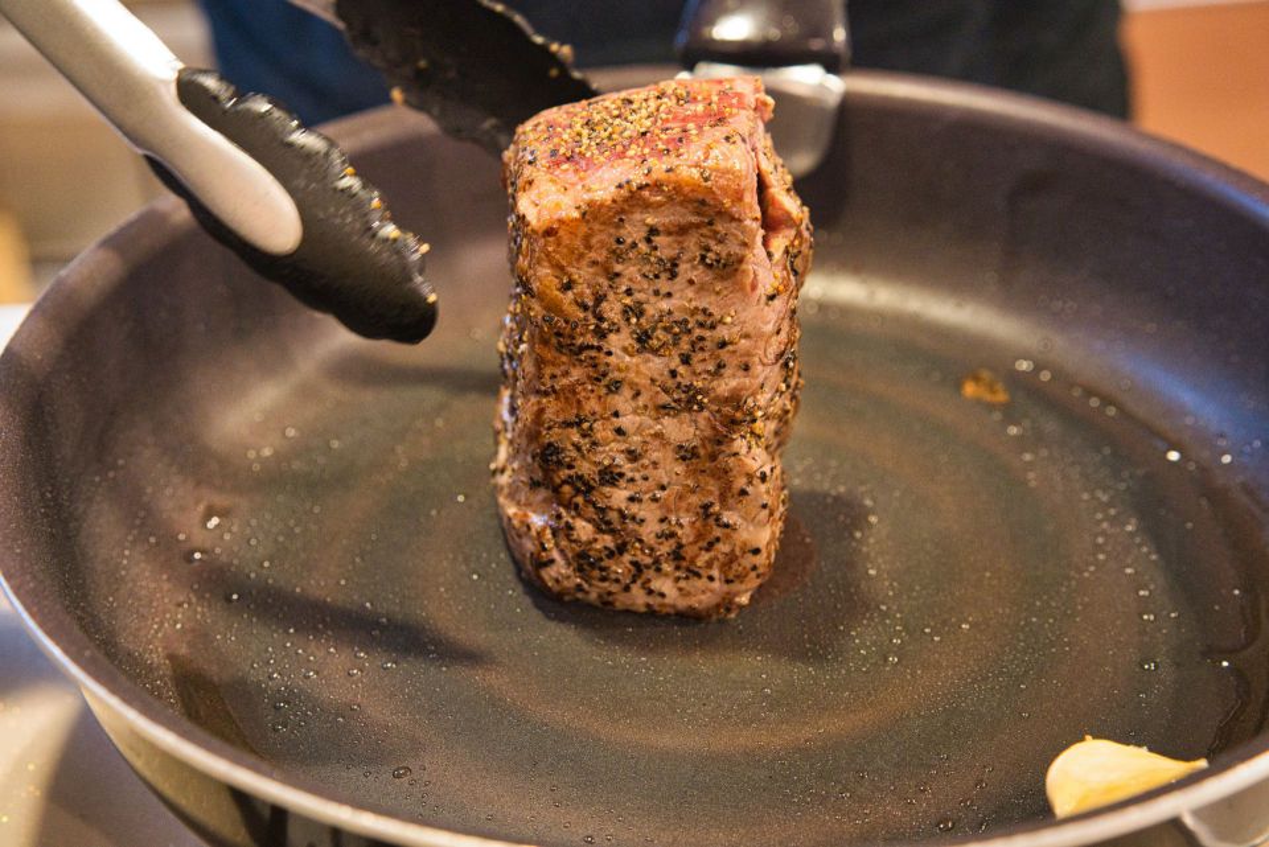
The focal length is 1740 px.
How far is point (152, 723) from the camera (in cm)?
31.0
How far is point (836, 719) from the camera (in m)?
0.378
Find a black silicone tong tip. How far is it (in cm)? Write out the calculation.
Pixel: (329, 217)
Opposite edges: (184, 69), (424, 336)
Apparent span = √((424 − 184)² + (336 − 69)²) = 359 px
Actual span ≈ 7.3 cm
Depth = focal length × actual span ÷ apparent span = 1740 × 7.3 ÷ 359 = 35.4 cm
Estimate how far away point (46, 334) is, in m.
0.403
